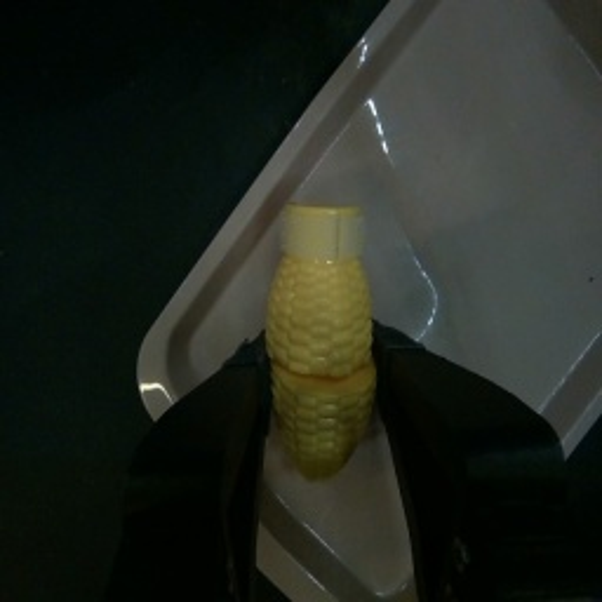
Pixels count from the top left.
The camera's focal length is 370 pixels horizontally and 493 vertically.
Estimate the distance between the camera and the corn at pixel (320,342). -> About 10.3 centimetres.
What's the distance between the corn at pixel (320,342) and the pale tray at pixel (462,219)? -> About 7.0 centimetres.
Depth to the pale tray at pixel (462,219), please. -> About 13.6 centimetres.
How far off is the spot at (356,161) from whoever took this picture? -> About 13.3 centimetres.
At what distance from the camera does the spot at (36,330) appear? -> About 13.4 centimetres.
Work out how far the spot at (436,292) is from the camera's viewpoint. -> About 13.7 centimetres.
